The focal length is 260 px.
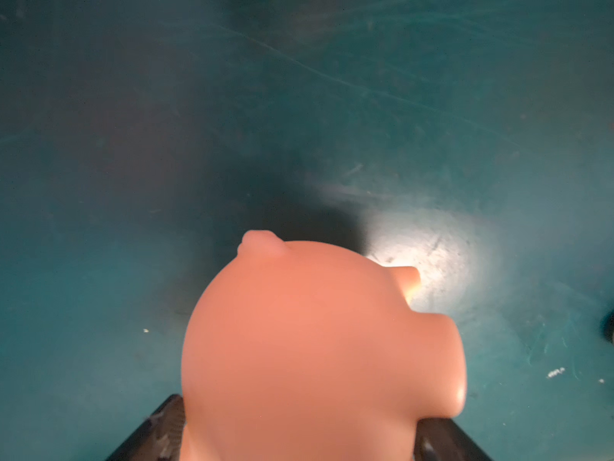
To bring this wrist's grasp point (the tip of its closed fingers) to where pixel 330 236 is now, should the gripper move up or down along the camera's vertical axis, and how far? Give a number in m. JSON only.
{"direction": "up", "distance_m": 0.051}

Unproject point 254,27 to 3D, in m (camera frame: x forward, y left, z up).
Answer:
(0.124, 0.025, 0.089)

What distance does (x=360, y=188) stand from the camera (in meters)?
0.151

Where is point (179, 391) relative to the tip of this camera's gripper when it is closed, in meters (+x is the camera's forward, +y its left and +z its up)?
(0.090, 0.091, -0.058)

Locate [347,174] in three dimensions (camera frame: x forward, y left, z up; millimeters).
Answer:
(148, -23, 29)

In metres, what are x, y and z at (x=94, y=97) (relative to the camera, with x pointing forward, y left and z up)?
(0.126, 0.106, 0.062)

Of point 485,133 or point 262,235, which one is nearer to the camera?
point 262,235

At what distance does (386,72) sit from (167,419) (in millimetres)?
164

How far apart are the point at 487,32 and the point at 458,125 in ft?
0.130

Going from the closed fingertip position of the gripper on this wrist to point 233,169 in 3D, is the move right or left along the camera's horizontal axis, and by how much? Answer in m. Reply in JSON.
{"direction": "left", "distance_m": 0.036}

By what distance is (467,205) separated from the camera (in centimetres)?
16.0

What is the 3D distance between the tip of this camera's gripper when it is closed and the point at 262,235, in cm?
5.5

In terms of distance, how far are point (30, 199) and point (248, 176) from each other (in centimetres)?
12.1

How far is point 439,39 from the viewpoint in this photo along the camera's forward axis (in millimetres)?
134

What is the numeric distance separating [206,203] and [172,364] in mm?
114

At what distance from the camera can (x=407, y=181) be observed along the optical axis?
15.3cm

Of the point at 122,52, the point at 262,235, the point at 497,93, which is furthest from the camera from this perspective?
the point at 497,93

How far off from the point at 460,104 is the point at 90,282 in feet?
0.770

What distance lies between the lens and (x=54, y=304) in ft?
0.508

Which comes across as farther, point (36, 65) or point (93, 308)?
point (93, 308)

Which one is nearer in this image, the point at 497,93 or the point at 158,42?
the point at 158,42

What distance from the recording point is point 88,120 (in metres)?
0.128

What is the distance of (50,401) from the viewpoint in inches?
6.92

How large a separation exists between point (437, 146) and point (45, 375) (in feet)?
0.961

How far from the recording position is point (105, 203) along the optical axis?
5.52 inches

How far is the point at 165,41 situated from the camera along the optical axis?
122mm

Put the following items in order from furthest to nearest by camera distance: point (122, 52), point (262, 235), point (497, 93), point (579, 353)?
point (579, 353) → point (497, 93) → point (122, 52) → point (262, 235)
